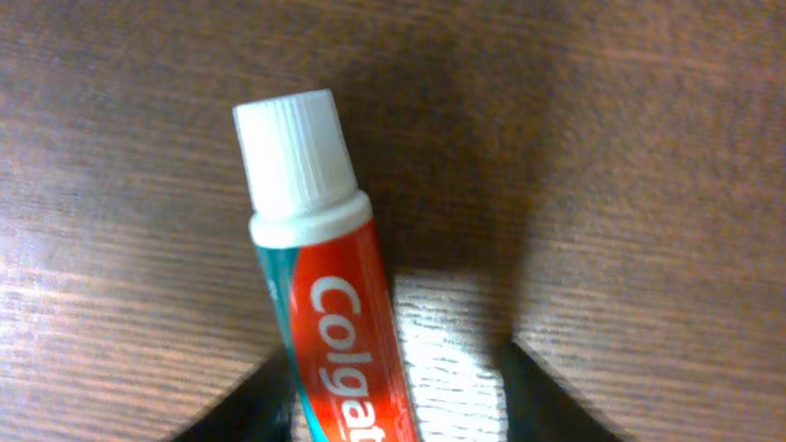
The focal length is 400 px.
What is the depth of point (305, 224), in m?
0.07
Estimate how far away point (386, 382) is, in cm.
7.8
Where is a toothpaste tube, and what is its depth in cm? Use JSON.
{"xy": [312, 222], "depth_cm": 6.5}
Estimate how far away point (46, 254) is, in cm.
8.9
